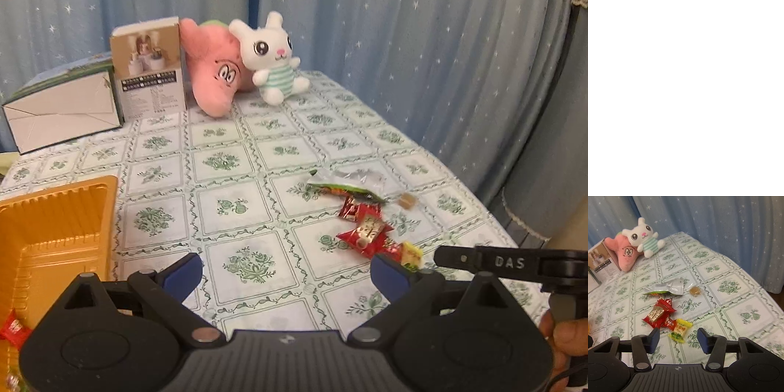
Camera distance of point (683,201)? 58.2cm
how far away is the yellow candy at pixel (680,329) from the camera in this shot 22.6cm
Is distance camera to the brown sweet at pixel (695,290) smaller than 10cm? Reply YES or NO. NO
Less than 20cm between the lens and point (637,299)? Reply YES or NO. NO
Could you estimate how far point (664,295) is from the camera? 31.1cm
